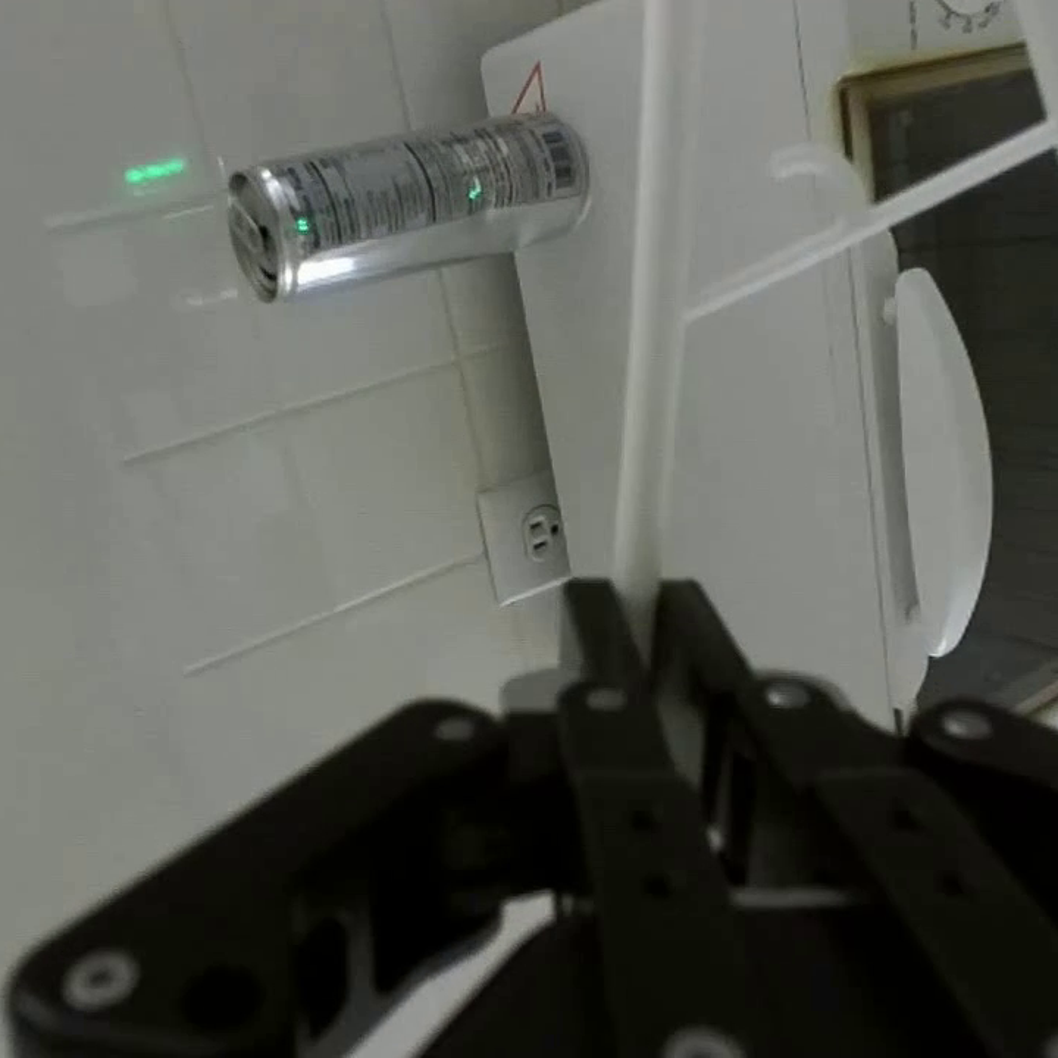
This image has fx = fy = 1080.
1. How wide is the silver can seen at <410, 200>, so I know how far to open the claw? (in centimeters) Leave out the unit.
5.7
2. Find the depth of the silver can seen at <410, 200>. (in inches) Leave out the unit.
17.9
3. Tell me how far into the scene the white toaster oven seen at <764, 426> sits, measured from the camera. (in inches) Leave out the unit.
17.8
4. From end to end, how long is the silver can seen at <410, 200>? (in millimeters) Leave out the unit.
164
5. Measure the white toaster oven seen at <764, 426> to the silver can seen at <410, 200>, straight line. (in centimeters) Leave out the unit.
17.6
